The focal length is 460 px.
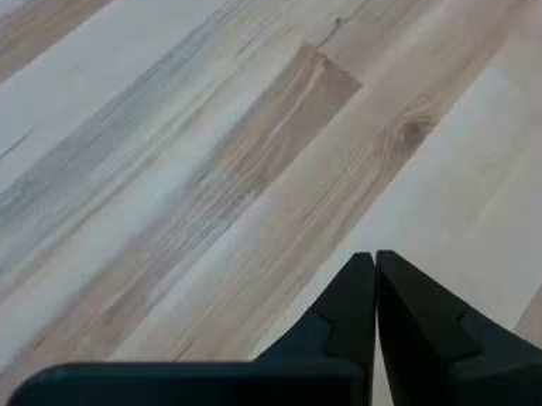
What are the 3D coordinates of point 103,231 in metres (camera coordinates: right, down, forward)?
(-0.073, 0.013, 0.215)

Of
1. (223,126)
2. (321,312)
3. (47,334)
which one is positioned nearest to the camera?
(321,312)

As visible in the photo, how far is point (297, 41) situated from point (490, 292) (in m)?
0.163

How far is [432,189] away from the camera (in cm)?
21.9

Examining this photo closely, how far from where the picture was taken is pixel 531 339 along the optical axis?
0.647 feet

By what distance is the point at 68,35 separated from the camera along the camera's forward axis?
246mm

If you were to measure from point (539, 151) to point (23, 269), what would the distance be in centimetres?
25.4

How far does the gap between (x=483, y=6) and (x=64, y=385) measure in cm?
29.0

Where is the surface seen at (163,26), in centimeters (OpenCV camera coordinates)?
(-5.6, -9.4, 24.8)

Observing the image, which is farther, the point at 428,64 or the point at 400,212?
the point at 428,64

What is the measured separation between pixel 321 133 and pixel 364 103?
30 mm

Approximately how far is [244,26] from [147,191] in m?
0.103

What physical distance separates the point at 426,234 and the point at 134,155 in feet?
0.473

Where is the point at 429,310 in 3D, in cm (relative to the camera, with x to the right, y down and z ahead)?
(2.6, 1.7, 7.1)

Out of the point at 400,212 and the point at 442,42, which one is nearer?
the point at 400,212

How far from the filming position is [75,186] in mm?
221

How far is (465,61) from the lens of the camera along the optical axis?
0.242 m

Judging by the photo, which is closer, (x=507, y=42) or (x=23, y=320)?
(x=23, y=320)

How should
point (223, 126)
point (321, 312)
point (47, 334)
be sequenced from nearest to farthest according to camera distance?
point (321, 312)
point (47, 334)
point (223, 126)

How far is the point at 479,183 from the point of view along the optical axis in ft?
0.723

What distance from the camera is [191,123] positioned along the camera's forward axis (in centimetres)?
23.1

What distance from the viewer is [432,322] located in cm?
6.7

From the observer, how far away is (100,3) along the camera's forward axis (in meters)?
0.252
